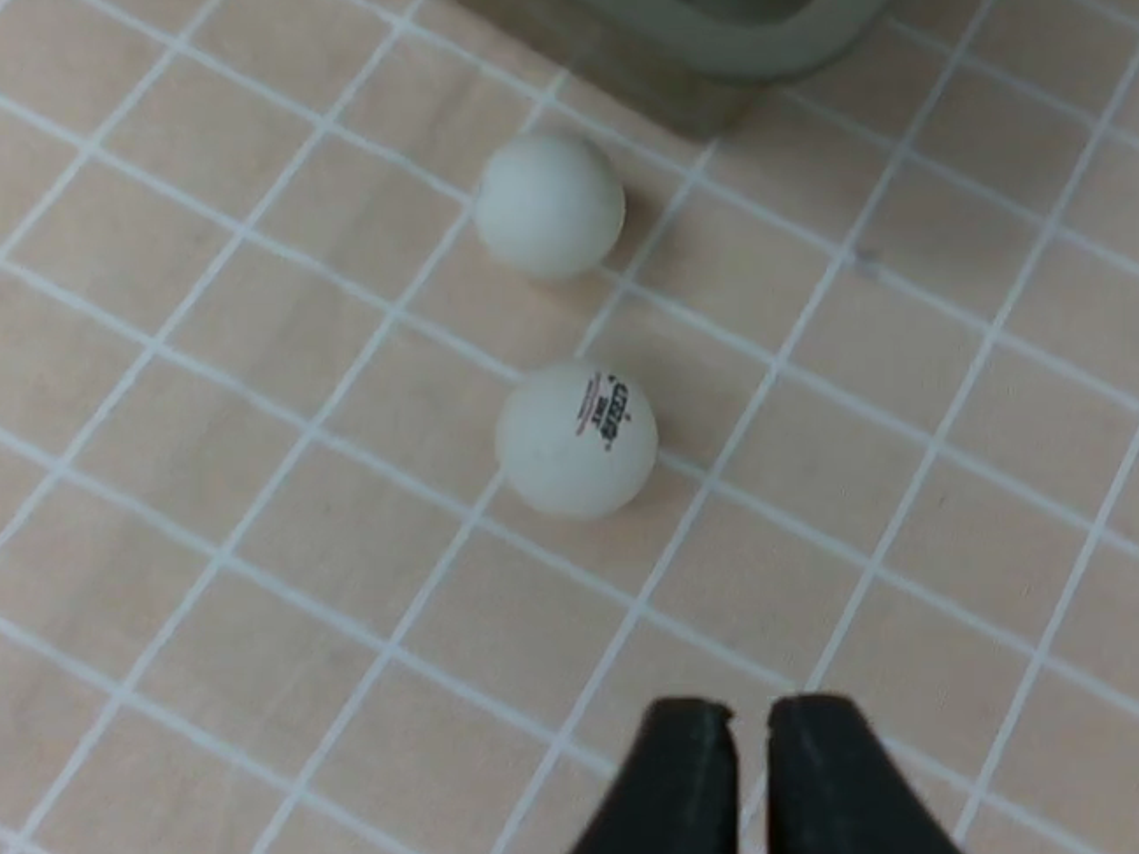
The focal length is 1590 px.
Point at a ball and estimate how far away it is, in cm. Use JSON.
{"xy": [578, 432], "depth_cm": 38.9}
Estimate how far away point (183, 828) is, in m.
0.37
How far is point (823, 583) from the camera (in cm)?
40.8
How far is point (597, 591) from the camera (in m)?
0.40
